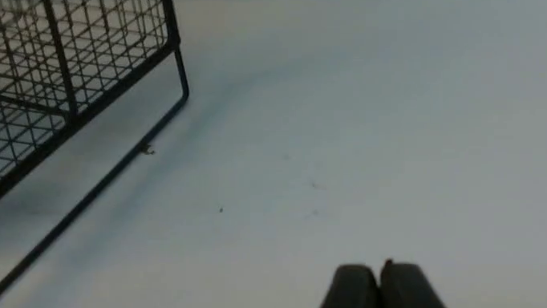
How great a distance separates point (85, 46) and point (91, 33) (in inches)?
0.55

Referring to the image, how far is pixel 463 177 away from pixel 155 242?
16.4 centimetres

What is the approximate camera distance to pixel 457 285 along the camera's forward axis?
0.325m

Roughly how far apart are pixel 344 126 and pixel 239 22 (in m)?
0.176

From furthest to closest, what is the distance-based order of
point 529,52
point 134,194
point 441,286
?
point 529,52
point 134,194
point 441,286

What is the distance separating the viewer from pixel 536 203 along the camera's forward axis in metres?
0.364

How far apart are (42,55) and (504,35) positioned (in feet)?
1.057

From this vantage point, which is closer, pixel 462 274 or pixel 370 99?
pixel 462 274

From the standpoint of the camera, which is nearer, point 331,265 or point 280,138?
point 331,265

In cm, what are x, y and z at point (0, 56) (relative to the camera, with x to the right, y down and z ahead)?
(-18.9, -6.9, 53.4)

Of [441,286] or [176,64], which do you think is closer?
[441,286]

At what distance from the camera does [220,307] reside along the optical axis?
33.0cm

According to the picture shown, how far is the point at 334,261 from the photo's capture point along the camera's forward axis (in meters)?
0.345

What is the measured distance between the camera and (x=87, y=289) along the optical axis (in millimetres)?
348

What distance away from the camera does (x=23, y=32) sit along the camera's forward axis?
555 millimetres

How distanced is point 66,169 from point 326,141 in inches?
5.79

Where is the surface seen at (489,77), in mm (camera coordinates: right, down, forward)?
(143, -51, 469)

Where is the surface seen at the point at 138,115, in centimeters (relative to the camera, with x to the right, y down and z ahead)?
(-8.4, -2.4, 46.9)

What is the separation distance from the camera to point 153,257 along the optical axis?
361 mm

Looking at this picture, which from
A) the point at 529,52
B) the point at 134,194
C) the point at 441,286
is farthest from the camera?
the point at 529,52

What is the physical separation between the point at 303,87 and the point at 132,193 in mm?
139

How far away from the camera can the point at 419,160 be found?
0.403 m

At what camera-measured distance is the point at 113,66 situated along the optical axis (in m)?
0.492
